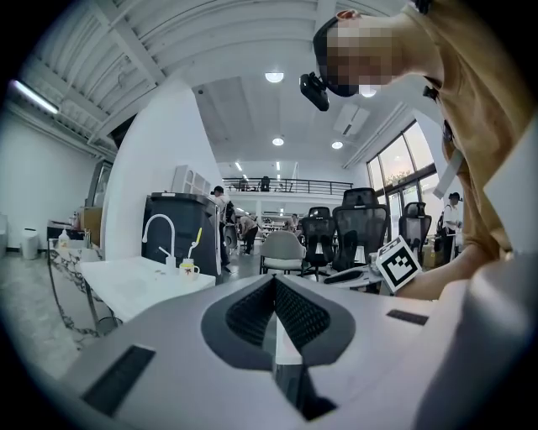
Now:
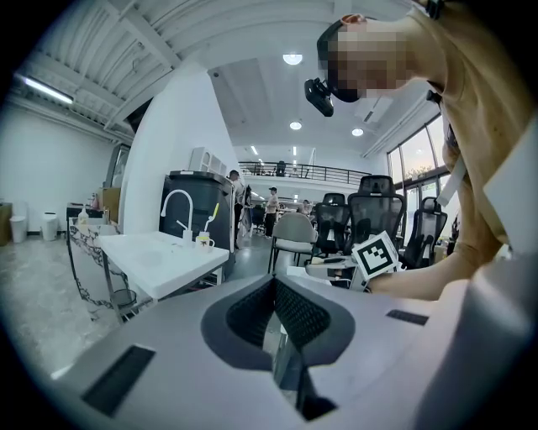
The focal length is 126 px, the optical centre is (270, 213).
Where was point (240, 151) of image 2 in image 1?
[224, 168]
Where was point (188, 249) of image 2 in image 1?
[172, 277]
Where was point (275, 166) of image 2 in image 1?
[259, 182]
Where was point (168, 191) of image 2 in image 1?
[149, 215]
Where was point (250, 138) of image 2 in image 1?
[234, 155]
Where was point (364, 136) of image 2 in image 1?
[344, 148]
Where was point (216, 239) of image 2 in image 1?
[201, 264]
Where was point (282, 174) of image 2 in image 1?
[267, 189]
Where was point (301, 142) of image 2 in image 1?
[284, 157]
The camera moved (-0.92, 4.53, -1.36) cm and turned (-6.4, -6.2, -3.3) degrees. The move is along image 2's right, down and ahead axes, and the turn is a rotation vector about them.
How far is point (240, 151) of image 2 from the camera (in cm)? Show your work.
Same point in image 1: (224, 168)
Lens distortion: small
Corrected for the turn = (224, 168) rotated by (6.4, 6.2, 3.3) degrees = (240, 151)
Shift in x = 240 − 240 = 0 px, too small to triangulate
Depth by eye ≈ 723.4 cm
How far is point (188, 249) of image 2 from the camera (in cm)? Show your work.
Same point in image 1: (172, 277)
Lens distortion: too large to triangulate
Depth by eye ≈ 65.3 cm
